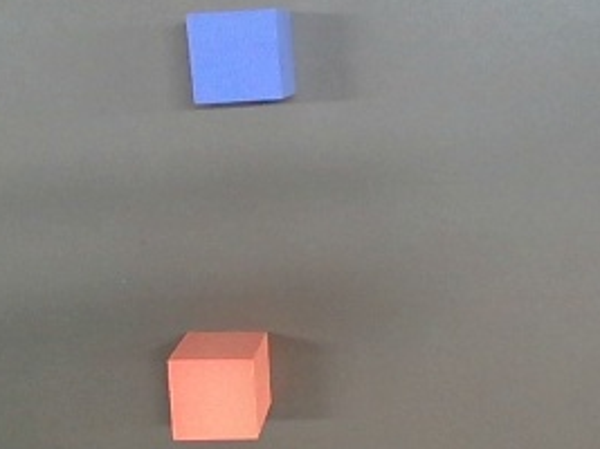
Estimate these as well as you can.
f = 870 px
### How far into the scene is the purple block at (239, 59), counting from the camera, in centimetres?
around 57.6 cm

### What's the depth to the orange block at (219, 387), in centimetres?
around 63.2 cm

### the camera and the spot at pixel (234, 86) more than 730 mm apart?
nope

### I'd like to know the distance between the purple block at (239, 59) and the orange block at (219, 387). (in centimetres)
around 23.0 cm

